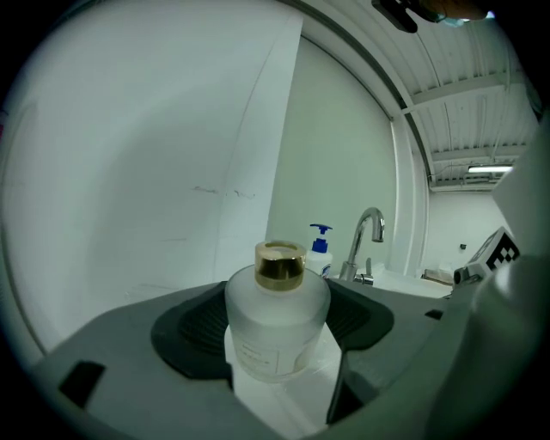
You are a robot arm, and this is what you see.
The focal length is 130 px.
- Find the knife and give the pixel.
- not in this picture
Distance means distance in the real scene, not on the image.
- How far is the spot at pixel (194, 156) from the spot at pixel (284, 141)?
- 359 mm
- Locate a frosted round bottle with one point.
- (277, 318)
